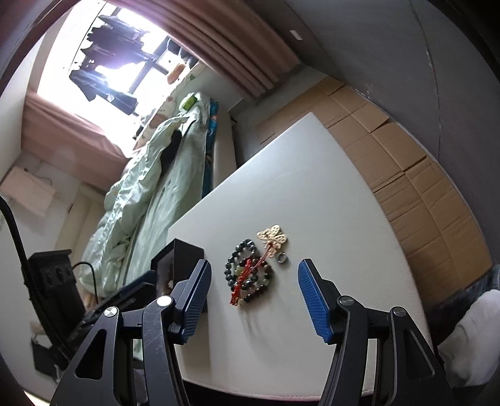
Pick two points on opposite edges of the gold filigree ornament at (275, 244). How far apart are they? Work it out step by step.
True span ≈ 2.6 cm
Edge pixels: (266, 249), (286, 240)
Span in pixels = sqrt((286 - 266)^2 + (249 - 240)^2) = 22 px
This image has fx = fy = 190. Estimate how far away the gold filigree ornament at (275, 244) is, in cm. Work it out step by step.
Depth = focal length * true span / span in pixels = 190 * 2.6 / 22 = 22.5 cm
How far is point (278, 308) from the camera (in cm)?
18.6
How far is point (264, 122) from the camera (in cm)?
126.5
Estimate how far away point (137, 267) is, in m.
0.575
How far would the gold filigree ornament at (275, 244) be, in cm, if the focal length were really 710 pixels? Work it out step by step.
Depth = focal length * true span / span in pixels = 710 * 2.6 / 22 = 83.9 cm
